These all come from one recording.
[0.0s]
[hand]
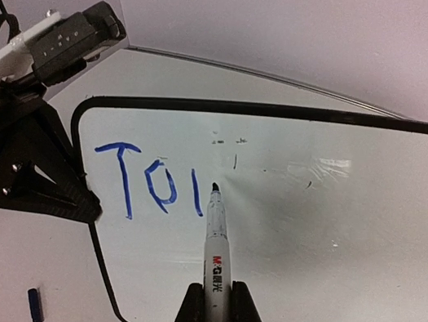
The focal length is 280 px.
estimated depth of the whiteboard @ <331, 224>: 15.3 cm.
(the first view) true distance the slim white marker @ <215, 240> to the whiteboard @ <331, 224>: 8.4 cm.
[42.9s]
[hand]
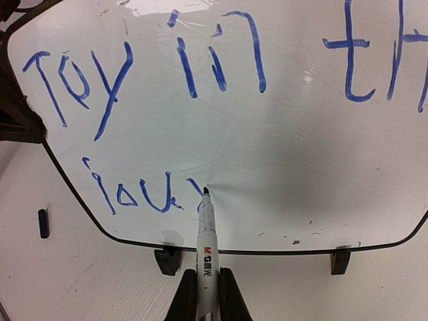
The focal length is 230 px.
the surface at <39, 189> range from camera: 30.4 cm.
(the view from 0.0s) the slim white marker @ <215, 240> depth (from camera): 10.4 cm.
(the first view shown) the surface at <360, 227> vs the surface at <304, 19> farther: The surface at <304, 19>.
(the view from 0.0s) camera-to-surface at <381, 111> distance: 48.7 cm.
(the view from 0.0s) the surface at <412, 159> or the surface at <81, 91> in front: The surface at <412, 159>.
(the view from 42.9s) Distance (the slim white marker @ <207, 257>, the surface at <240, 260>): 12.2 cm.
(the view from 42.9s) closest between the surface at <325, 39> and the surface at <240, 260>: The surface at <325, 39>.
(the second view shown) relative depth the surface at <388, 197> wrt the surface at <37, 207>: -15.5 cm.
